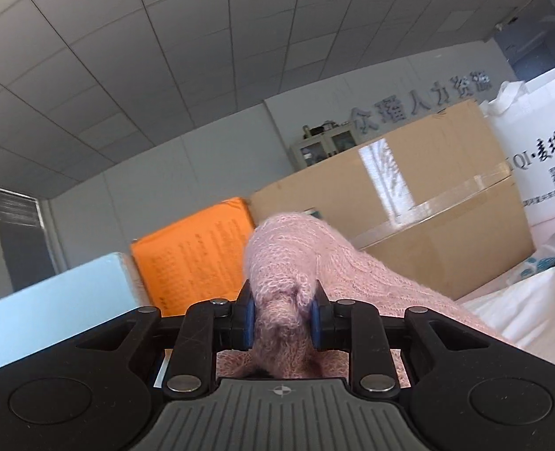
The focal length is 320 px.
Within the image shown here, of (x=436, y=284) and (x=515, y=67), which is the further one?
(x=515, y=67)

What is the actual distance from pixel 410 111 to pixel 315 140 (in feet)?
5.411

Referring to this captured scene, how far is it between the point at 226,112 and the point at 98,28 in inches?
97.78

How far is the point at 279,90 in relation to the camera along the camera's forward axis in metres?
4.100

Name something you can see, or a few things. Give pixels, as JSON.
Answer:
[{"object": "sweater", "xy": [291, 268]}]

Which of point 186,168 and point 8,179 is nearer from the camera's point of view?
point 8,179

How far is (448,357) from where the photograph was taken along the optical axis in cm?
6.4

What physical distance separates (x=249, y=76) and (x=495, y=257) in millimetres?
3548

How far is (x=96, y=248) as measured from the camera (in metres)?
4.008

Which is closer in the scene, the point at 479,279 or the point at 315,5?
the point at 479,279

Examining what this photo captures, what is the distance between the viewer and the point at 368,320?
81 millimetres

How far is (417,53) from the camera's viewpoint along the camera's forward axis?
170.86 inches

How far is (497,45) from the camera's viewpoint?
4.443m

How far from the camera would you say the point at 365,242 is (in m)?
0.475

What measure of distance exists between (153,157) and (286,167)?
180.9 cm

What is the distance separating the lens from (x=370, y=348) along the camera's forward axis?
7.0 centimetres

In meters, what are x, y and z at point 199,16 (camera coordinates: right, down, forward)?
(-0.615, -1.610, 2.140)

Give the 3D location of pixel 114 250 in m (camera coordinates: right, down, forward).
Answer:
(-2.184, 0.353, 4.030)
